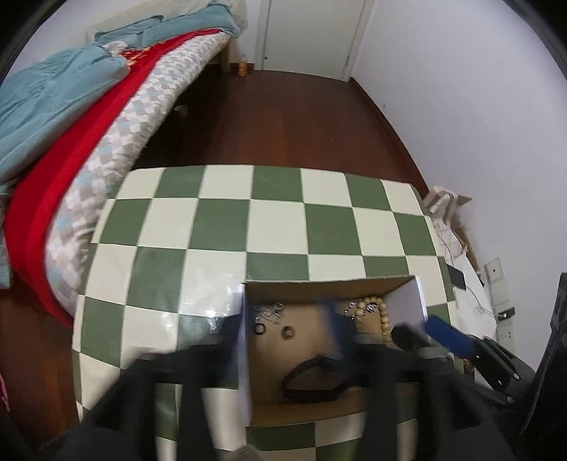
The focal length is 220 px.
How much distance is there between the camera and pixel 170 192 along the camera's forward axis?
28.5 cm

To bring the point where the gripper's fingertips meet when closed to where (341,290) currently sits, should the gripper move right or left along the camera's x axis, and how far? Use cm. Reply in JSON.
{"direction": "right", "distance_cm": 5.6}

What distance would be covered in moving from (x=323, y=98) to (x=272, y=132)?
27.75 inches

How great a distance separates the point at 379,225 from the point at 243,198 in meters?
0.204

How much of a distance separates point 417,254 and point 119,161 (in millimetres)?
574

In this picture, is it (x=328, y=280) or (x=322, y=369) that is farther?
(x=322, y=369)

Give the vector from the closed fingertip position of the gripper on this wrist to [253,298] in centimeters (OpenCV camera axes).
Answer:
(-3.1, 2.3, 8.0)

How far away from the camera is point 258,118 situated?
1.135m

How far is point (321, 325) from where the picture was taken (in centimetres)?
22.9

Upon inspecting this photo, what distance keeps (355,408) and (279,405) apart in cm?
8.2

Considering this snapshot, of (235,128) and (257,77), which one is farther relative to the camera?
(257,77)

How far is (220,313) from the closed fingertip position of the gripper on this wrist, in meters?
0.123

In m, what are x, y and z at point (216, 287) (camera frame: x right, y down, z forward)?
(-0.078, 0.053, 0.234)

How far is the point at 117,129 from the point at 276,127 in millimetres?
931

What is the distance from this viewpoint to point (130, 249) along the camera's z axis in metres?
0.236

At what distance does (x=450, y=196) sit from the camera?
58.6 cm

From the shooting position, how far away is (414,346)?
0.117 m

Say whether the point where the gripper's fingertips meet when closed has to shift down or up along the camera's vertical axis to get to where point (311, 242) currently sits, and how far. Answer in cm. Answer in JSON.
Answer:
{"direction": "up", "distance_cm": 3.3}

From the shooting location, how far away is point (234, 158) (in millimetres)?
942

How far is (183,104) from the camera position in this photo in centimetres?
114.9

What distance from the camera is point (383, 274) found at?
0.270 metres

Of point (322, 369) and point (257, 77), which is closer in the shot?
point (322, 369)

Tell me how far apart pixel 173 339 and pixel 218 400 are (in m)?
0.083

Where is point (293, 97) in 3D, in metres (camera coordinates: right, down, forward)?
(0.064, -1.047, 1.341)

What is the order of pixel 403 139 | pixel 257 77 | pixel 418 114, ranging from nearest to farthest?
pixel 418 114
pixel 403 139
pixel 257 77

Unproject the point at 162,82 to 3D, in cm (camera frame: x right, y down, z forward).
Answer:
(-38.7, -49.9, 47.0)

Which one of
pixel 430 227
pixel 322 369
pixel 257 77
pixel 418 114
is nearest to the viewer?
pixel 322 369
